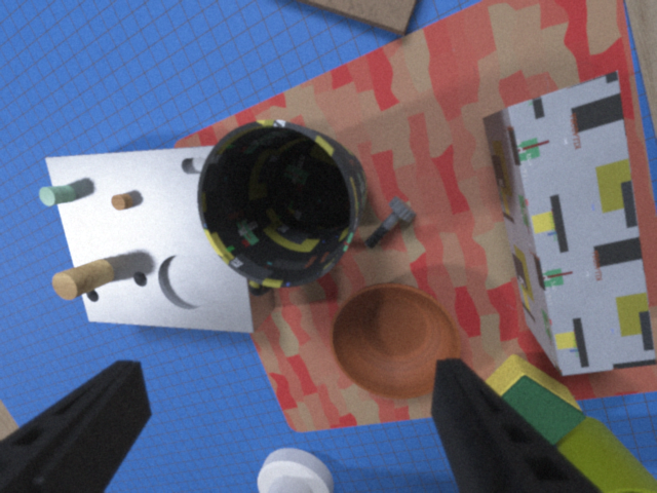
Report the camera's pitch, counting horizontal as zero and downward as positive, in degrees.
69 degrees.
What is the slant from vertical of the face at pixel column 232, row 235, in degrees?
2 degrees.
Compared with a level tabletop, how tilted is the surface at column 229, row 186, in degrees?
88 degrees.
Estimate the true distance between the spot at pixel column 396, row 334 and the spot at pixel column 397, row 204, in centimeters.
12.9 centimetres.
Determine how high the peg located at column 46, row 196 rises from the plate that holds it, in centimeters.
1.9 centimetres.
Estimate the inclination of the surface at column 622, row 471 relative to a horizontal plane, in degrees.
83 degrees.
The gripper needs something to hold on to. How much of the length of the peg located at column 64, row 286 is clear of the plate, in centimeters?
3.8 centimetres.
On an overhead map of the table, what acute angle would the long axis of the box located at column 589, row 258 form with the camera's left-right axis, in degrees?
72 degrees.
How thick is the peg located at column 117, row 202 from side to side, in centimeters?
1.4 centimetres.
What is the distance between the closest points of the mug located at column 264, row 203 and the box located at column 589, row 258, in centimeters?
9.3 centimetres.
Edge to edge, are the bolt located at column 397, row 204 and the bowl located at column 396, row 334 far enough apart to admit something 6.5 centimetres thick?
No.
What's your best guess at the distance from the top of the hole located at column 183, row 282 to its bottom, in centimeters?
0.6 centimetres.
